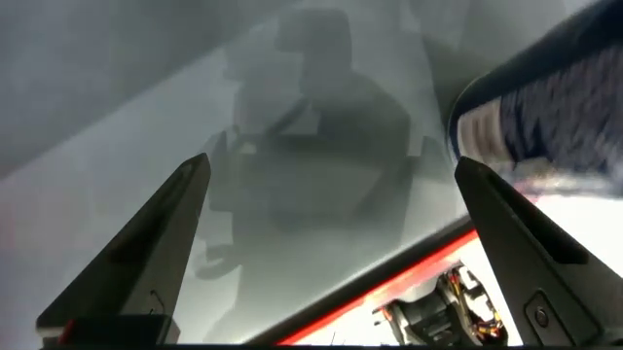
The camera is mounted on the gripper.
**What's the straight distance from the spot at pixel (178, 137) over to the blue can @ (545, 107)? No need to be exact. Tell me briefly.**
Estimated: 16 cm.

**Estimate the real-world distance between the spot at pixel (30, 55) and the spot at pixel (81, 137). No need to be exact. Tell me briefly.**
Estimated: 5 cm.

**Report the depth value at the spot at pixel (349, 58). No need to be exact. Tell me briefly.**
Estimated at 17 cm.

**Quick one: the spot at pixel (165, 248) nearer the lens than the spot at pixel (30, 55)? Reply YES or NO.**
YES

